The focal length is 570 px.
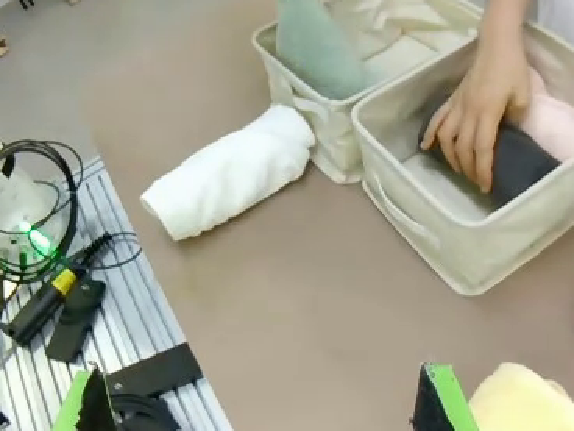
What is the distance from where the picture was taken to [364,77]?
74.8 centimetres

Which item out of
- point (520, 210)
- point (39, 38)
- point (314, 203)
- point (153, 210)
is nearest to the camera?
point (520, 210)

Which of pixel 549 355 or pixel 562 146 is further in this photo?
pixel 562 146

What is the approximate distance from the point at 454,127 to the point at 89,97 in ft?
2.335

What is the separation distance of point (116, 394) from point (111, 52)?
250.2 centimetres

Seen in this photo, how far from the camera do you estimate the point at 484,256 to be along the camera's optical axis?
54.1 centimetres

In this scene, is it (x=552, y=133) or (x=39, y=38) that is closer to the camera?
(x=552, y=133)

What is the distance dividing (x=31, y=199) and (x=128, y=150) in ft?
0.754

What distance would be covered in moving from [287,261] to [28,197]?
543mm

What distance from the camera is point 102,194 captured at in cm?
106.3

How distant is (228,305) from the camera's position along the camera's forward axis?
2.210 feet

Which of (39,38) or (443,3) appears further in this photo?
(39,38)

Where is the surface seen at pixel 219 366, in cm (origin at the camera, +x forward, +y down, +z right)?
(62.7, 17.2, -7.7)

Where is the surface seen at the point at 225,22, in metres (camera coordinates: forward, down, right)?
(1.061, -0.378, -0.119)

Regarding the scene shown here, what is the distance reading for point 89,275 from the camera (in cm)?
94.7

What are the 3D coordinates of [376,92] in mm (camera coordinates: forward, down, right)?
(635, -140, 104)

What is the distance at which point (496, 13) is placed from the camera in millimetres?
600

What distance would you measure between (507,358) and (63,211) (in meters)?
0.826

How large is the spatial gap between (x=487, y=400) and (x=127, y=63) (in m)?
0.901

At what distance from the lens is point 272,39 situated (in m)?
0.777

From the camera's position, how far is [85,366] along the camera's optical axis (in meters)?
0.843

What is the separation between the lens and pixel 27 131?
104.97 inches

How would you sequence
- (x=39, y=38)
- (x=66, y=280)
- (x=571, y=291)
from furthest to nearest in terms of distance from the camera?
(x=39, y=38)
(x=66, y=280)
(x=571, y=291)
